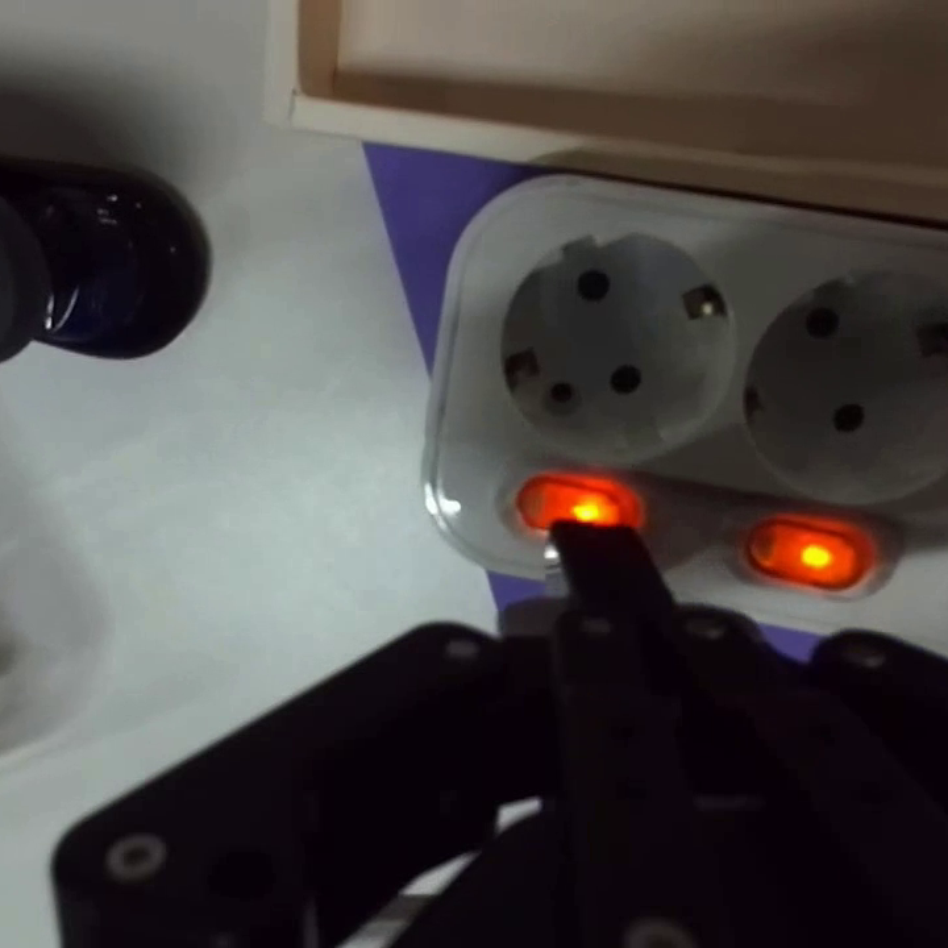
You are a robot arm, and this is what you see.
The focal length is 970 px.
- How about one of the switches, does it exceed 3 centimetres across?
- no
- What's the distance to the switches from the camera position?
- about 17.3 centimetres
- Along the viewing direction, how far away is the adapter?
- about 17.9 centimetres
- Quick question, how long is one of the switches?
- about 2.3 centimetres
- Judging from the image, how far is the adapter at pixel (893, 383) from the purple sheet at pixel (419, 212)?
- about 9.9 centimetres
